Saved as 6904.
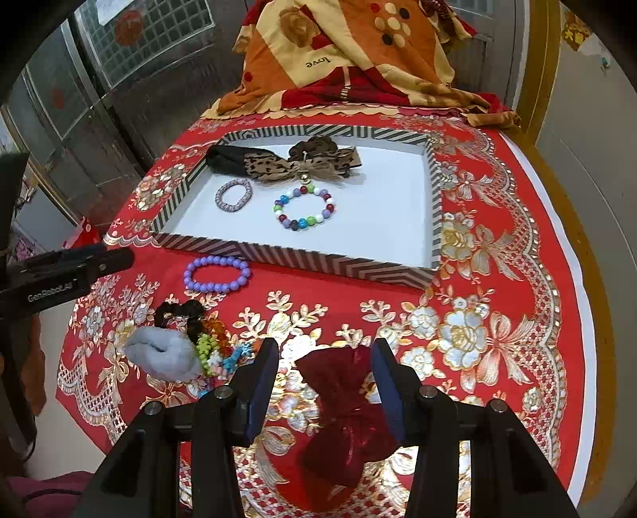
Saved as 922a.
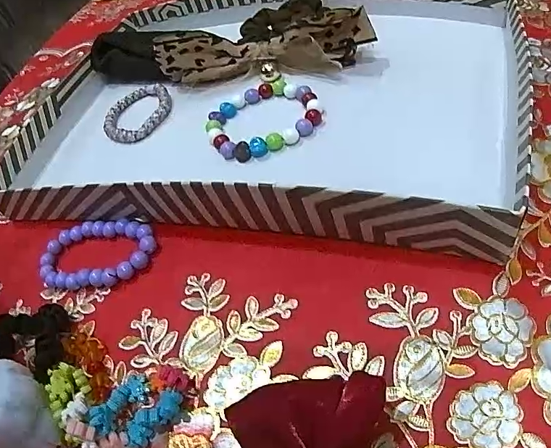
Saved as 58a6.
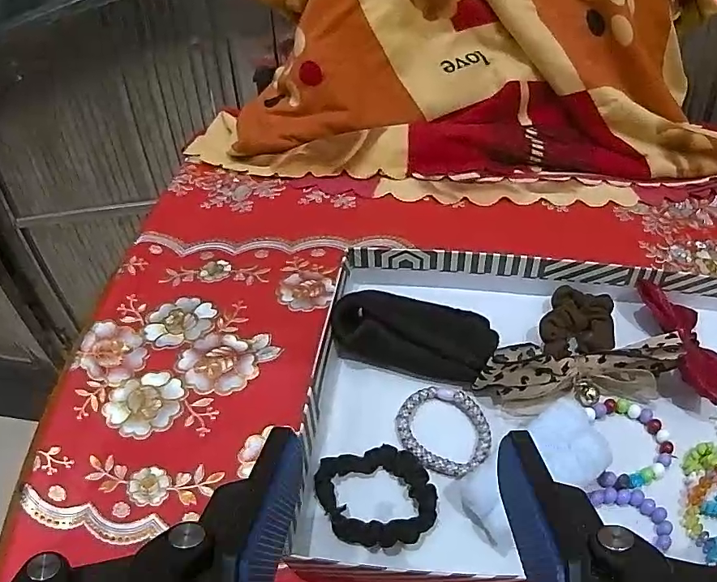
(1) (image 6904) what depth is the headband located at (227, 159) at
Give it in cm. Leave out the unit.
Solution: 31.5
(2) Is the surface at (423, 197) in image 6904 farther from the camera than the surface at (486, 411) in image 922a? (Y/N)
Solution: Y
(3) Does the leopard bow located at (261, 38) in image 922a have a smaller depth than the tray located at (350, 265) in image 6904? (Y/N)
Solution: N
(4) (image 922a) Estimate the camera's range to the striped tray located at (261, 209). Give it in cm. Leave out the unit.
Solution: 19.9
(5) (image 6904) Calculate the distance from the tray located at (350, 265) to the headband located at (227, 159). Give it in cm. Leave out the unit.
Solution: 26.1
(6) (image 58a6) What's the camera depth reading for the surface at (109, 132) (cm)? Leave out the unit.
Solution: 82.9
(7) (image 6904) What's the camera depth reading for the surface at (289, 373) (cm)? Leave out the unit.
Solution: 19.4
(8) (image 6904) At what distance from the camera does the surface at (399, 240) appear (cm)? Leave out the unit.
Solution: 23.9
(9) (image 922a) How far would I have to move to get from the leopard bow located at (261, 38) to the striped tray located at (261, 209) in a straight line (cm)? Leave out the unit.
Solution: 16.9
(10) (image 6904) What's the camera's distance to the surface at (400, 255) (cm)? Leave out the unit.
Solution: 23.1
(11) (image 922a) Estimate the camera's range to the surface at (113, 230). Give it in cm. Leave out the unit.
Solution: 24.5
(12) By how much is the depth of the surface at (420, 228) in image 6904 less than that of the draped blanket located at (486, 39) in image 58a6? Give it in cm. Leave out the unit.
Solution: 28.9
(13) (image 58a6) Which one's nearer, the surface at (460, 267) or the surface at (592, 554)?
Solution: surface at (592, 554)
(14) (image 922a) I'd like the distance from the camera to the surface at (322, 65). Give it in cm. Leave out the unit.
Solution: 28.0
